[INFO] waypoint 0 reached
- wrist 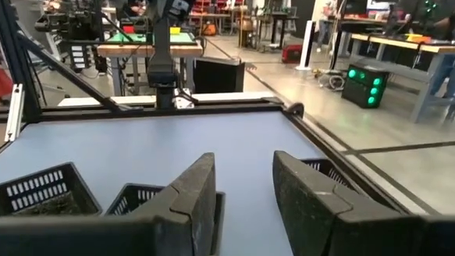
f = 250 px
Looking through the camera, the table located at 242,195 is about 457 mm away.
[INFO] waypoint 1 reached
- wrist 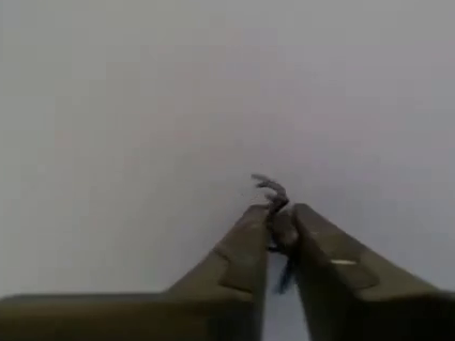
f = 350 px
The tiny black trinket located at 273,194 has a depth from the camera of 105 mm.
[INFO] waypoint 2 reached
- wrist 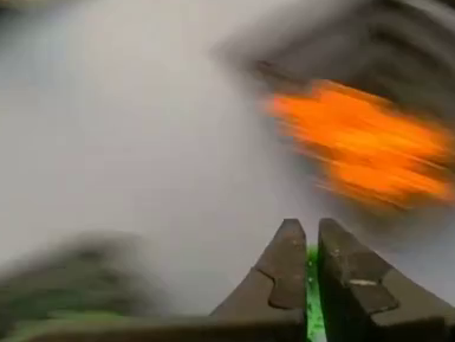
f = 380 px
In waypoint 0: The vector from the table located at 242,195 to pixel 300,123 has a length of 345 mm.
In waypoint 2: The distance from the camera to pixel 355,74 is 249 mm.
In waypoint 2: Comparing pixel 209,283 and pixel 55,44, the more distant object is pixel 55,44.
